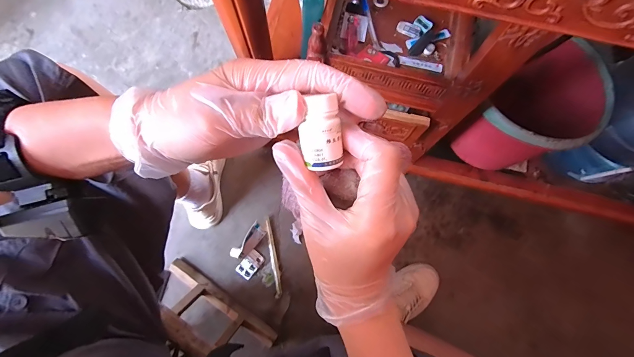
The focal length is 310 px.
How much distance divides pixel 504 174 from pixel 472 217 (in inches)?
5.89

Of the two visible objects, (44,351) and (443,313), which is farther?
(443,313)

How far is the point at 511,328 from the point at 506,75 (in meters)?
0.715

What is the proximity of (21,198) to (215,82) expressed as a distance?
0.574 ft

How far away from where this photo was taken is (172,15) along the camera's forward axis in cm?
102.2

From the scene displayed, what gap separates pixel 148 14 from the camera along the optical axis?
3.398 ft

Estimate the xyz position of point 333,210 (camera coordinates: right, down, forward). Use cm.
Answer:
(1.1, 2.1, 20.0)

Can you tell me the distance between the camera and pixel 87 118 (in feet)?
0.681

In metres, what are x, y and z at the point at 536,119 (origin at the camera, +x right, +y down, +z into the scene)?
(0.537, -0.144, 0.748)

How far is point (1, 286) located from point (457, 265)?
0.910 meters

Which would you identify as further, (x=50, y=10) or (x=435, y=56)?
(x=50, y=10)

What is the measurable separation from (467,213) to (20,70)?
0.967m

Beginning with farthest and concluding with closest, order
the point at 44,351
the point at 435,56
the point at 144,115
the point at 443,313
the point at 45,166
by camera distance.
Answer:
1. the point at 443,313
2. the point at 435,56
3. the point at 44,351
4. the point at 45,166
5. the point at 144,115

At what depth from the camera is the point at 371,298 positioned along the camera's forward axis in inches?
8.67

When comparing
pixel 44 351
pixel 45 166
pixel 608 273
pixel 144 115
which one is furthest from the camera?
pixel 608 273

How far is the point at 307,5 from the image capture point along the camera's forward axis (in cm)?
53.8

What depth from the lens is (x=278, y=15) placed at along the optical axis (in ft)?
2.371

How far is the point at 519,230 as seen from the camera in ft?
3.012

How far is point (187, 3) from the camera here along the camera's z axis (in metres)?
1.044

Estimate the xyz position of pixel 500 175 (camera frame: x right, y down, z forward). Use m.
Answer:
(0.482, -0.008, 0.804)

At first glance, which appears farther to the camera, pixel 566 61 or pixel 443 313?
pixel 443 313

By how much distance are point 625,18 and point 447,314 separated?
76.0 centimetres

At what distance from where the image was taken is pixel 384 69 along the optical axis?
0.471 meters
